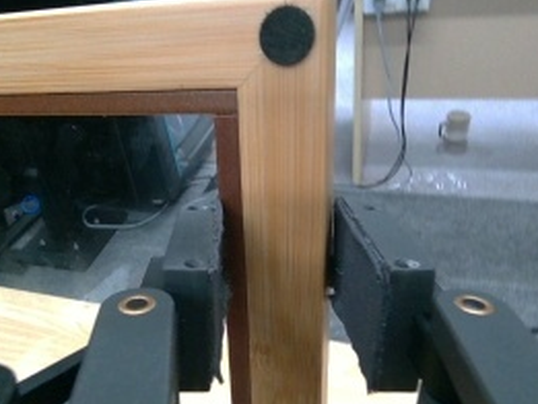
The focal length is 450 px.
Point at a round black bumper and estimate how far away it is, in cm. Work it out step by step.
Location: (285, 36)
Opposite edges: (287, 5), (287, 66)
Apparent size = 66 - 5 = 61 px
Physical size ≈ 1.0 cm
Distance from the camera = focal length * physical size / apparent size = 450 * 1.0 / 61 = 7.4 cm
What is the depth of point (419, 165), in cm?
164.6
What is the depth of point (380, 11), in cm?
122.1
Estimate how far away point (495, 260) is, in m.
1.239
